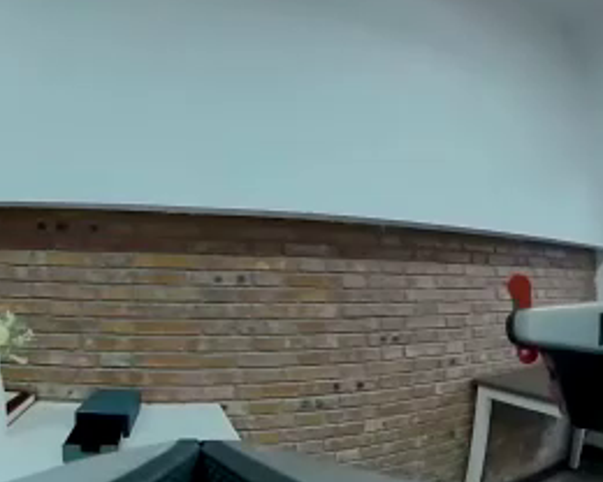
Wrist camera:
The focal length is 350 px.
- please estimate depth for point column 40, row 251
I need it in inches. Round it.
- about 38 in
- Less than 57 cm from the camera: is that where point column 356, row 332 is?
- no
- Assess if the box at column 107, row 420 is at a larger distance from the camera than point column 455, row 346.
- no
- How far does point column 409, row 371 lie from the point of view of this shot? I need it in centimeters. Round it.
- about 148 cm
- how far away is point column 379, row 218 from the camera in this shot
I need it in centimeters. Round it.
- about 136 cm
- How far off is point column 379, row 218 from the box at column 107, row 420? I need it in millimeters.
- about 1135 mm
